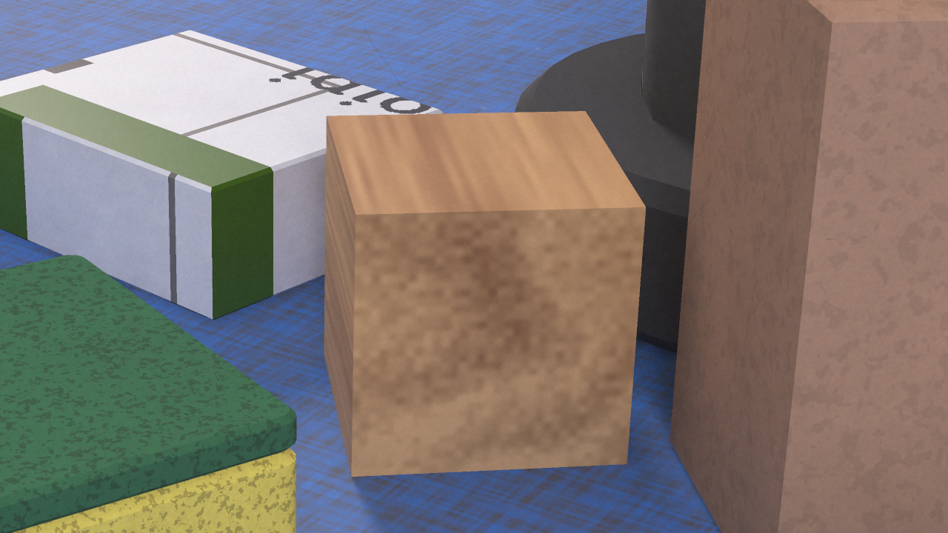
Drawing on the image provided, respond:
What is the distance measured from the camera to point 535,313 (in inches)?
14.63

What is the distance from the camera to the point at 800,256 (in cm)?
31.8

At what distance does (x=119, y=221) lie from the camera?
446 mm

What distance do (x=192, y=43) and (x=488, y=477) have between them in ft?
0.570

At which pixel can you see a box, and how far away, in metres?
(179, 166), 0.435 metres

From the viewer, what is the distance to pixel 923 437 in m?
0.332

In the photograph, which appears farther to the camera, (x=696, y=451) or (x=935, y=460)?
(x=696, y=451)

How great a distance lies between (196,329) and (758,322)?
0.137m

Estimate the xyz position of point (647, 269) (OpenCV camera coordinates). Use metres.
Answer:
(0.034, 0.001, 0.424)

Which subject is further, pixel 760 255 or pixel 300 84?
pixel 300 84

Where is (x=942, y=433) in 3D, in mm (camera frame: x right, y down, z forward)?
(73, 26, 332)

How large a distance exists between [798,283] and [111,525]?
4.20 inches

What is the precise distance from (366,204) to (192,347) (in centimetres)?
4.3

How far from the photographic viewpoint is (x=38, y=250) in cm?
46.6

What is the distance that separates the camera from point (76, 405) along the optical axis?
0.318 meters

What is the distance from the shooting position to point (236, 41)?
61.0 cm

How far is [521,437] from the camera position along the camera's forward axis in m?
0.381

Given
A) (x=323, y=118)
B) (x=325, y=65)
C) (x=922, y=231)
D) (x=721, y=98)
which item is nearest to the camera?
(x=922, y=231)
